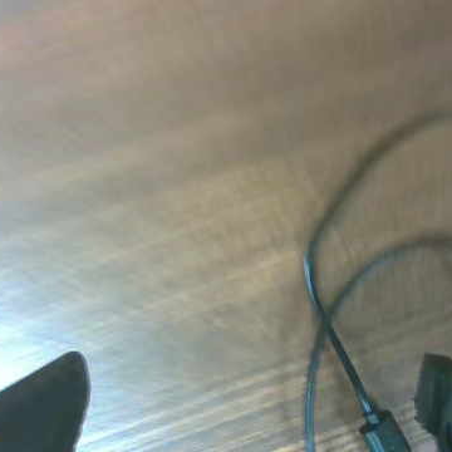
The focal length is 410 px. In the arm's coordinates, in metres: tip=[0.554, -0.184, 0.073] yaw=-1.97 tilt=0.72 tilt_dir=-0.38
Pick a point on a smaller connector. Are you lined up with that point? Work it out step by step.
Smaller connector: at (382, 426)
Spot straight below the gripper: (262, 362)
Gap right in the image ≈ 0.048 m
Gap up in the image ≈ -0.023 m
Image right, in the arm's axes = (cos(yaw), sin(yaw)) = (cos(-1.97), sin(-1.97)) = (-0.389, -0.921)
Image up, in the arm's axes = (-sin(yaw), cos(yaw)) = (0.921, -0.389)
Move = gap right × image right + gap up × image up = 0.048 × (-0.389, -0.921) + (-0.023) × (0.921, -0.389) = (-0.040, -0.035) m
New position = tip + move = (0.554, -0.184) + (-0.040, -0.035) = (0.514, -0.219) m
Distance to move = √((-0.040)² + (-0.035)²) = 0.053 m
Lined up (within 0.02 m)? 0.053 ≥ 0.02, so no
